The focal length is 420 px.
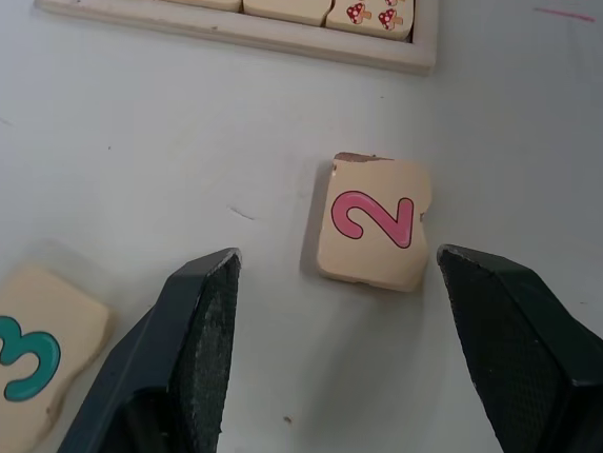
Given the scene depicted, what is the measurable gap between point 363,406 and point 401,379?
1.1 centimetres

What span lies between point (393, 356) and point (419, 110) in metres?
0.073

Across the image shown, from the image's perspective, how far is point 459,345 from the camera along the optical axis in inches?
3.97

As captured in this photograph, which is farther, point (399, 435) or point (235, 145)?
point (235, 145)

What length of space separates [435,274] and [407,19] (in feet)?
0.275

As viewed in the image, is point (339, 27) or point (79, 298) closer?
point (79, 298)

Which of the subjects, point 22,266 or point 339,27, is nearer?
point 22,266

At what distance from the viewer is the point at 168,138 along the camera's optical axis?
0.114 m

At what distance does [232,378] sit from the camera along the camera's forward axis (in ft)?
0.306

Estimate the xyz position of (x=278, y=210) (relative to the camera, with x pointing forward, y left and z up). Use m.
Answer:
(0.109, 0.006, 0.004)

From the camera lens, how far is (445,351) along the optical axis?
0.100 meters

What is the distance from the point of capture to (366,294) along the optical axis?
10.3 centimetres

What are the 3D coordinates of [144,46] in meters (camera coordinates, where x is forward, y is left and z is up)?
(0.124, 0.048, 0.055)

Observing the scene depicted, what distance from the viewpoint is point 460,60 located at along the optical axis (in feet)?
0.440

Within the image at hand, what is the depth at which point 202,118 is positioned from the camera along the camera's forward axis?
11.7 cm

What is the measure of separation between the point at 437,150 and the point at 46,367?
11.2cm

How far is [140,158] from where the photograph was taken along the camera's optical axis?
111 mm

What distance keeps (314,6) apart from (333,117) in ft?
0.129

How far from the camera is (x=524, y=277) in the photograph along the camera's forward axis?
0.237ft

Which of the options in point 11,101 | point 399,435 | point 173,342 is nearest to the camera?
point 173,342

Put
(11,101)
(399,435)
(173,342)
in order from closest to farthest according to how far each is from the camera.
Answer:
(173,342) < (399,435) < (11,101)

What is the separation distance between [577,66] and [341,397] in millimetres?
134

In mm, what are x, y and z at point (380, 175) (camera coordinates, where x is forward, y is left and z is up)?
(112, -21, 14)
